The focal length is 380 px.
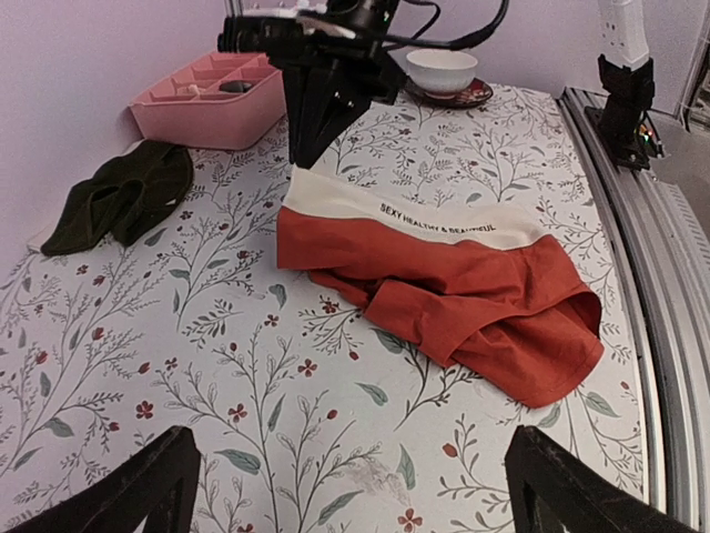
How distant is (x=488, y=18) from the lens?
2.001ft

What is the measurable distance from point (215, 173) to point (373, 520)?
0.429m

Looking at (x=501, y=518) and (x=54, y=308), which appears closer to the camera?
(x=501, y=518)

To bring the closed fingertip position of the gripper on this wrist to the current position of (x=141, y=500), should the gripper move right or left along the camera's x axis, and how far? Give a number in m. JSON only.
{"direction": "left", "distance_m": 0.046}

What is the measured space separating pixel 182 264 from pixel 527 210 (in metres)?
0.370

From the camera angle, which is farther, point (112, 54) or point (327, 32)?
point (112, 54)

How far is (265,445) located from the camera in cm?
23.3

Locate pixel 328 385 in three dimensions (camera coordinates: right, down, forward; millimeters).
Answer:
(-17, 90, 263)

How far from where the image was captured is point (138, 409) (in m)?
0.250

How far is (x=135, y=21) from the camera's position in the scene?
0.478m

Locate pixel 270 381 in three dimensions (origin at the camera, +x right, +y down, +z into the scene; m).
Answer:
(-0.061, 0.089, 0.267)

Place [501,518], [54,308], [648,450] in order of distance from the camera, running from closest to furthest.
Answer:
[501,518] → [648,450] → [54,308]

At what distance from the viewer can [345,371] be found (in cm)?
27.1

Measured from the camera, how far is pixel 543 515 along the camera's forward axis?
0.074m

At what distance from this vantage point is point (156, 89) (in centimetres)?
53.9

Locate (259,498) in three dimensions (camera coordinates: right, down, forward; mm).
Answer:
(-60, 153, 208)

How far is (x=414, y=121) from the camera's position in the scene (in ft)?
1.748

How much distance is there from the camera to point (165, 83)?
0.556m

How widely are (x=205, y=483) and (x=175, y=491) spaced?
6.64 inches

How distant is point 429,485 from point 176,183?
0.440 m

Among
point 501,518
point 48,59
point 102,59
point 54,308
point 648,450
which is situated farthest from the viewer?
point 102,59

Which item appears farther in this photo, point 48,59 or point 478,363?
point 48,59

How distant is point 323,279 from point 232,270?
0.301 ft

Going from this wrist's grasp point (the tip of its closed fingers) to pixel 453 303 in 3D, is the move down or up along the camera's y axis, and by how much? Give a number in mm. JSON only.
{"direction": "up", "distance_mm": 21}

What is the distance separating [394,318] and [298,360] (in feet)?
0.259

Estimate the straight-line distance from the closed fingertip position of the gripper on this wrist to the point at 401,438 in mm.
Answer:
158

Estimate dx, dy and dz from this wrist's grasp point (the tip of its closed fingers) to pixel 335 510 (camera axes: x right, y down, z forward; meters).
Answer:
(-0.011, 0.104, 0.108)
